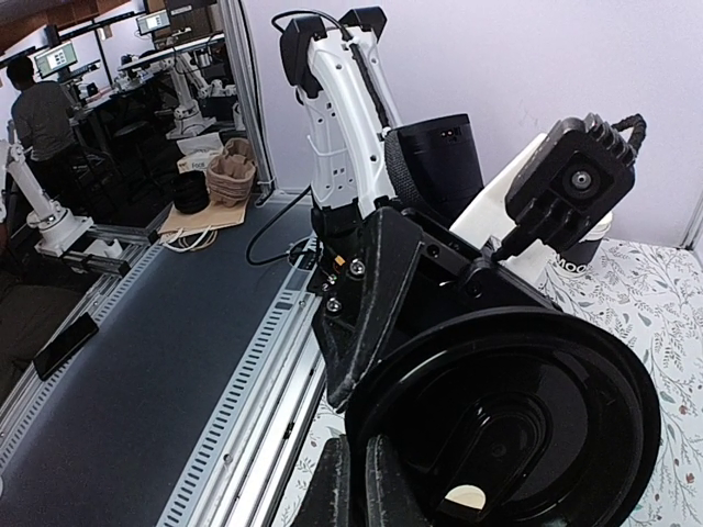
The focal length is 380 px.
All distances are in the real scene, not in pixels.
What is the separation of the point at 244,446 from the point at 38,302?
768mm

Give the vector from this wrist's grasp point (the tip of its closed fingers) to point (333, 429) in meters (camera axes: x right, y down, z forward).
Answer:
(-0.027, 0.161, 0.347)

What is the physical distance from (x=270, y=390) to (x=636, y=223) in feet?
2.657

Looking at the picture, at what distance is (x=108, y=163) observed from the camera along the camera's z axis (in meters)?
2.818

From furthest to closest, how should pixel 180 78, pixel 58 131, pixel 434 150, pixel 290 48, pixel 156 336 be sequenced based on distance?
pixel 58 131 > pixel 180 78 > pixel 156 336 > pixel 290 48 > pixel 434 150

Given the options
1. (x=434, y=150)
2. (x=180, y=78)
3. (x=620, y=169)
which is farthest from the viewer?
(x=180, y=78)

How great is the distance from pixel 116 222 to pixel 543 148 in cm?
304.6

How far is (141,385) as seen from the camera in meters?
0.501

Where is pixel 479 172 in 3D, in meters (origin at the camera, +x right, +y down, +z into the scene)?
(0.082, -0.057, 0.229)

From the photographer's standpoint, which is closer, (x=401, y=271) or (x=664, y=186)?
(x=401, y=271)

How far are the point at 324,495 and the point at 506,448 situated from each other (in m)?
0.057

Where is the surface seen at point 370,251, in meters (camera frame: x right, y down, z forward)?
(0.007, -0.003, 0.143)

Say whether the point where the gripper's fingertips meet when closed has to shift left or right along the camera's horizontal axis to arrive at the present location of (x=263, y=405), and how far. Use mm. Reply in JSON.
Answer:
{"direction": "left", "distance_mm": 124}

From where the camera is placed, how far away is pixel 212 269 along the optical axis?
27.47 inches

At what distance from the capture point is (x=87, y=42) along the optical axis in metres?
2.492

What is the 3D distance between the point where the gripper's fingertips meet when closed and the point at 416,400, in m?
0.022

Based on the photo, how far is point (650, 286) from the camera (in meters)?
0.542

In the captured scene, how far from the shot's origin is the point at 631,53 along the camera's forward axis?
0.463 m

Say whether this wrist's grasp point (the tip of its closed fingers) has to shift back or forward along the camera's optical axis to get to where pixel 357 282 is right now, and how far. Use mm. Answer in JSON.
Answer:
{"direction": "forward", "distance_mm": 66}

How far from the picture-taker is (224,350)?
0.546 m

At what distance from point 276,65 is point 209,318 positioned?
51.6 centimetres

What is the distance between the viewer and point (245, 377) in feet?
1.669

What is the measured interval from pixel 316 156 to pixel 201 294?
342 mm

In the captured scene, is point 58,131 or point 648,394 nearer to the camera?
point 648,394

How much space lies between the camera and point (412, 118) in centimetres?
68.9

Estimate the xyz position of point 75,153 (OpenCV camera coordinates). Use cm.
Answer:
(-240.9, -93.2, 253.1)

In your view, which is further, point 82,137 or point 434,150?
point 82,137
